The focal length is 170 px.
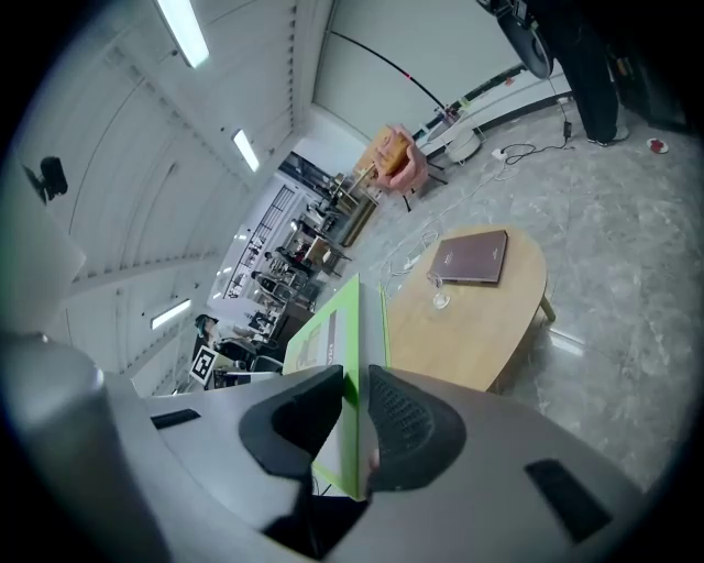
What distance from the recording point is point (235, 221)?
155.77 inches

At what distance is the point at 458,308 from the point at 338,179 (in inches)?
204.62

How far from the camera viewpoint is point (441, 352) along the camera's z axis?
0.448m

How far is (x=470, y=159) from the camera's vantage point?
59.73 inches

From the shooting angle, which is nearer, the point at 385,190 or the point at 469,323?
the point at 469,323

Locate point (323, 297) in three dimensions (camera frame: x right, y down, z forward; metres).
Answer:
(-0.730, 0.306, 3.825)

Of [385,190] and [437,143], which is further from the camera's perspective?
[385,190]

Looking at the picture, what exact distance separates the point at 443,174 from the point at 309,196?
14.315 feet

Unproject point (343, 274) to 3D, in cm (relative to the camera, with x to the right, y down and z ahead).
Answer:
(-24.1, -21.0, 346.5)

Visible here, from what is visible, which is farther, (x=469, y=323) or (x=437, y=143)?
(x=437, y=143)

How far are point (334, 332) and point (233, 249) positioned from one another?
605.0 centimetres

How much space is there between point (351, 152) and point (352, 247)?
2581 mm

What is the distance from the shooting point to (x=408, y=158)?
1.785m

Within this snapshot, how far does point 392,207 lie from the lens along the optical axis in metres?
3.050

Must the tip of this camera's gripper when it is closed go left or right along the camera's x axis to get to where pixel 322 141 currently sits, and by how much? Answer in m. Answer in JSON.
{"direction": "left", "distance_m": 0.869}

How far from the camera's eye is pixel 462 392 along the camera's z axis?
0.073 meters

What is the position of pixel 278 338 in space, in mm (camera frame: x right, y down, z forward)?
(-992, 699, 1993)

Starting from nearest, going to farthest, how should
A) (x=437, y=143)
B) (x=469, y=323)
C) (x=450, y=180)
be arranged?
1. (x=469, y=323)
2. (x=450, y=180)
3. (x=437, y=143)

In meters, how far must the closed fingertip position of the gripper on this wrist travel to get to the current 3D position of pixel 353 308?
0.039

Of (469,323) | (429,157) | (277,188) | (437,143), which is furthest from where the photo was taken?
(277,188)

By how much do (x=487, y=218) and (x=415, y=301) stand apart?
1.047 metres

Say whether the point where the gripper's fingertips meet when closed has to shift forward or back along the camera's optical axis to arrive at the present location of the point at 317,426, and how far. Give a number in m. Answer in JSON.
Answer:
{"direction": "back", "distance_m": 0.032}

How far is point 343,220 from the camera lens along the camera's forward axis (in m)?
5.356

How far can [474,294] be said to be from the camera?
44.4 centimetres

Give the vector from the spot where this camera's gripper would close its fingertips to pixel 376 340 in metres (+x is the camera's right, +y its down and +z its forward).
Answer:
(0.022, -0.013, 0.007)

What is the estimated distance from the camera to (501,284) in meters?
0.379

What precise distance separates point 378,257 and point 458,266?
1.925 m
